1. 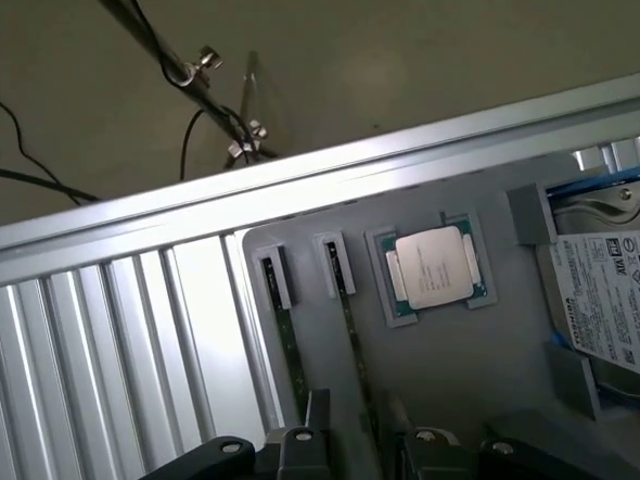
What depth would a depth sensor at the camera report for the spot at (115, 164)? 1.126 meters
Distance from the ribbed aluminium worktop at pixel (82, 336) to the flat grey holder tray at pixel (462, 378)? 0.236 meters
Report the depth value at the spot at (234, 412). 0.265 meters
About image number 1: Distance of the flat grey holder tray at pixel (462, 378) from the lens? 0.250 meters
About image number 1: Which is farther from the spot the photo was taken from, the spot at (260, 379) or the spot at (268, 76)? the spot at (268, 76)
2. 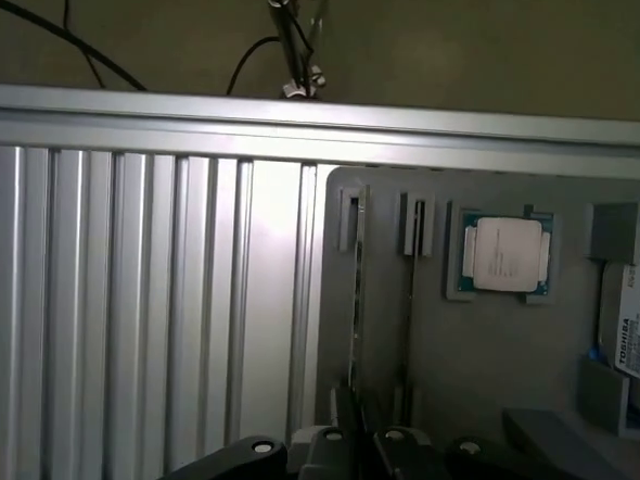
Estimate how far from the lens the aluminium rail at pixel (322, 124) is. 0.262 meters
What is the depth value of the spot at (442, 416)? 0.259 meters
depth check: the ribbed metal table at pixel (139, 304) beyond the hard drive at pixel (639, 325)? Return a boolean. true
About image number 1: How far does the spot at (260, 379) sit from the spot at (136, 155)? 1.017 meters
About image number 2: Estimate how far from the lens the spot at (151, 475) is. 0.272 meters
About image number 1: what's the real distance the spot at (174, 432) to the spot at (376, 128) 0.982 meters
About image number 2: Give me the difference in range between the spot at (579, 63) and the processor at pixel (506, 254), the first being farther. 0.859 meters
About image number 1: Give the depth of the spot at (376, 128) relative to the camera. 1.124 meters
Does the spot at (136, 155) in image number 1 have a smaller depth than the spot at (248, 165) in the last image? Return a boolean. false
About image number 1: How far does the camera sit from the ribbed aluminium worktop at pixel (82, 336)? 0.269 meters
